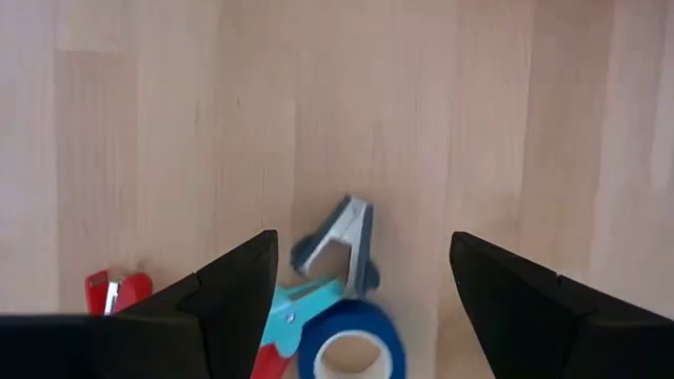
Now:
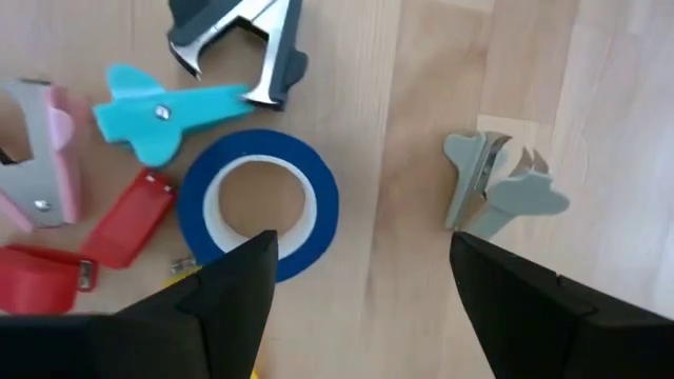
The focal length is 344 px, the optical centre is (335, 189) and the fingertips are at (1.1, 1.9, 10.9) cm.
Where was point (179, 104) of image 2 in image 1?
[299, 309]
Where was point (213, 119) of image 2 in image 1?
[319, 312]
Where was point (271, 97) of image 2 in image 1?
[356, 296]
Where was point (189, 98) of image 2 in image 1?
[305, 302]
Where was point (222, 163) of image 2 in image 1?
[324, 339]
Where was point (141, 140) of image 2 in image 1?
[280, 341]
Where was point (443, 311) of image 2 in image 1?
out of view
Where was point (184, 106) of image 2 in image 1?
[302, 309]
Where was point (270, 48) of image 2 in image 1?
[353, 258]
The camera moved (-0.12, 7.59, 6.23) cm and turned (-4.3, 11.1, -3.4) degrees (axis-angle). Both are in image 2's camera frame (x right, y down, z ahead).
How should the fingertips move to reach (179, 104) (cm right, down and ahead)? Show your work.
Match in image 1: (299, 309)
Lens distortion: small
With the camera's turn undone = (299, 309) rotated by (4.3, -11.1, 3.4) degrees = (224, 281)
Shift in y = 281 − 104 = 177 px
Pixels from centre = 281 − 189 = 92 px
Depth = (focal length × move down − pixels from centre × move ahead) ÷ shift = (344 × 7.59 − 92 × 6.23) ÷ 177 = (2610.96 − 573.16) ÷ 177 = 2037.8 ÷ 177 = 11.5 cm
Right of the camera = (x − centre x) × depth ÷ focal length = (179 − 335) × 11.5 ÷ 344 = -5.2 cm
Down from the camera = (y − centre y) × depth ÷ focal length = (104 − 189) × 11.5 ÷ 344 = -2.8 cm
From the fingertips = (right, down, depth) − fingertips = (-5.2, -2.8, 11.5) − (1.1, 1.9, 10.9) = (-6.3, -4.7, 0.6) cm
Is that point where the fingertips would close? no
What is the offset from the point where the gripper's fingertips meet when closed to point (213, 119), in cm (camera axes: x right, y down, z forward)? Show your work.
Match in image 1: (319, 312)
Lens distortion: small
With the camera's turn undone = (319, 312) rotated by (4.3, -11.1, 3.4) degrees = (245, 284)
Shift in y = 284 − 119 = 165 px
Pixels from centre = 284 − 189 = 95 px
Depth = (focal length × move down − pixels from centre × move ahead) ÷ shift = (344 × 7.59 − 95 × 6.23) ÷ 165 = (2610.96 − 591.85) ÷ 165 = 2019.11 ÷ 165 = 12.2 cm
Right of the camera = (x − centre x) × depth ÷ focal length = (213 − 335) × 12.2 ÷ 344 = -4.3 cm
Down from the camera = (y − centre y) × depth ÷ focal length = (119 − 189) × 12.2 ÷ 344 = -2.5 cm
From the fingertips = (right, down, depth) − fingertips = (-4.3, -2.5, 12.2) − (1.1, 1.9, 10.9) = (-5.4, -4.4, 1.3) cm
Is that point where the fingertips would close? no
